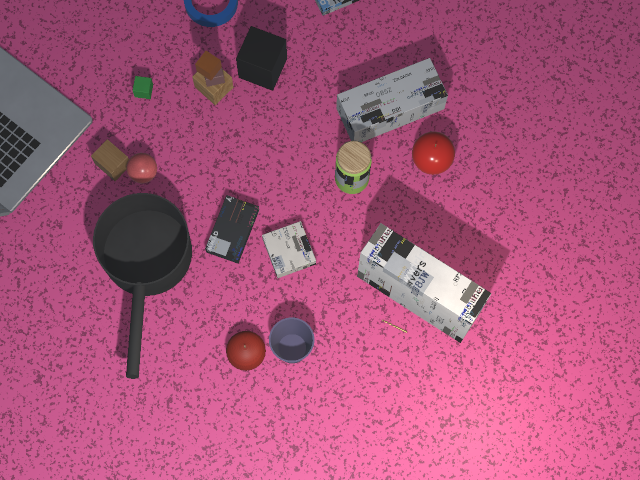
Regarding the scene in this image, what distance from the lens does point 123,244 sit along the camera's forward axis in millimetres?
2360

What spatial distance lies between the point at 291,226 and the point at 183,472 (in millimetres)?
481

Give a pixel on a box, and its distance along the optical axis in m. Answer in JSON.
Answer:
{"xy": [261, 58], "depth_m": 2.364}

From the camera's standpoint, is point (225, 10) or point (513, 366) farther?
point (225, 10)

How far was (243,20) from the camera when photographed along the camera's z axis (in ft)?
8.16

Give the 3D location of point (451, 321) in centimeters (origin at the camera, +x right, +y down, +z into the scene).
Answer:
(22.8, 14.1, 222.1)

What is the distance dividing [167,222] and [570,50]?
0.84m

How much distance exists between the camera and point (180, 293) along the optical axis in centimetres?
234.0

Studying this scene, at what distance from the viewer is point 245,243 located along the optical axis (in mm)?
2354

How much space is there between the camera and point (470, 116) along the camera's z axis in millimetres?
2437

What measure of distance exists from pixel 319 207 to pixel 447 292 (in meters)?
0.34

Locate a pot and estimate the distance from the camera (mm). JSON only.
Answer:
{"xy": [142, 255], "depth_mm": 2354}

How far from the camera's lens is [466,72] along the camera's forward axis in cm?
246.1

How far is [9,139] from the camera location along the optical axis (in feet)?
7.89

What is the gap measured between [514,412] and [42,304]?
87.4cm

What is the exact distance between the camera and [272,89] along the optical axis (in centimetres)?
244.0

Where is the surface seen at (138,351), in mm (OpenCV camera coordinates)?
(-311, 191, 2195)

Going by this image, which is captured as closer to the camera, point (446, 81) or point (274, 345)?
point (274, 345)
